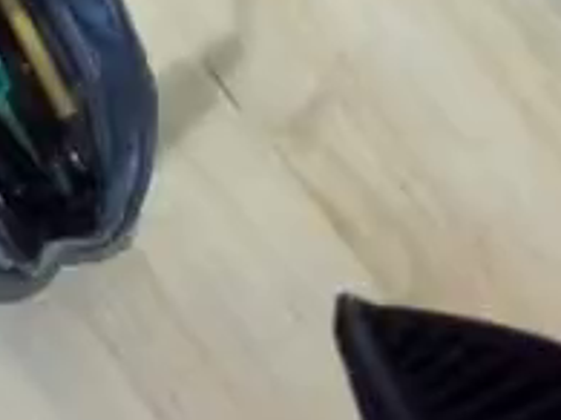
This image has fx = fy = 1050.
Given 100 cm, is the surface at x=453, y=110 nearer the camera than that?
yes
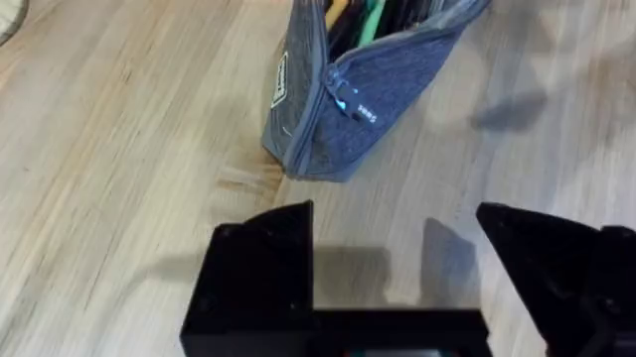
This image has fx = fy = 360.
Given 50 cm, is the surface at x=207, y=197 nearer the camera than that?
yes
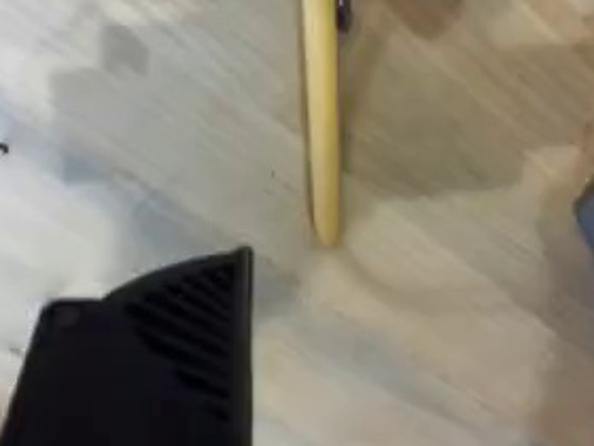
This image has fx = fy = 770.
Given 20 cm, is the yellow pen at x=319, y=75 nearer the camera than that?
no
